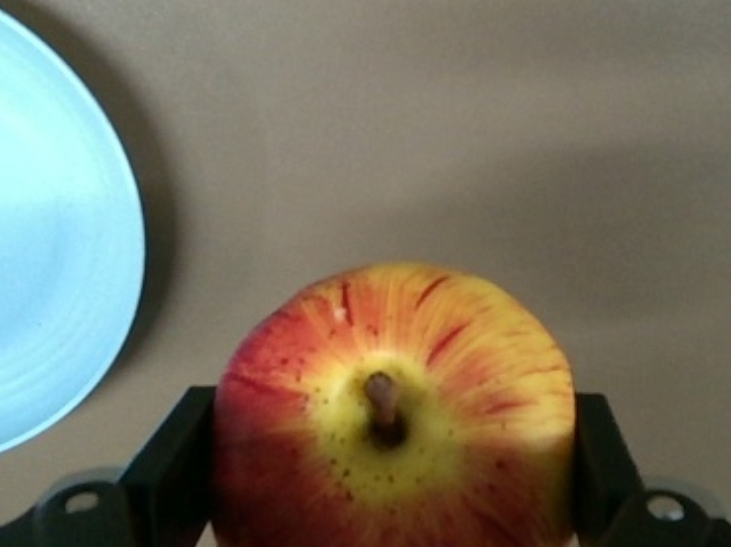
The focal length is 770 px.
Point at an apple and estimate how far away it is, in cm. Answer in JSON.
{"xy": [395, 409], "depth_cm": 12.4}
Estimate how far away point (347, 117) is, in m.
0.315
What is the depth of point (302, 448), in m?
0.123
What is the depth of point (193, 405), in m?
0.145
